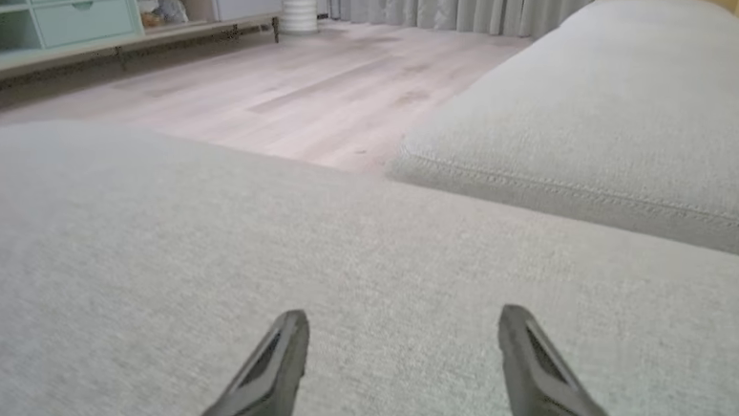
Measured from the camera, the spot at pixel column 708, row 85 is 0.614 m away.
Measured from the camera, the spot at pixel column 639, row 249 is 0.244 m away.
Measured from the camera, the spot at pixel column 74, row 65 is 2.494 m away.
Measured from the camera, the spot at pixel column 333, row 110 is 1.820 m away.
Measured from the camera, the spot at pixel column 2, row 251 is 0.238 m away.
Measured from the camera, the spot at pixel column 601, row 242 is 0.251 m away.
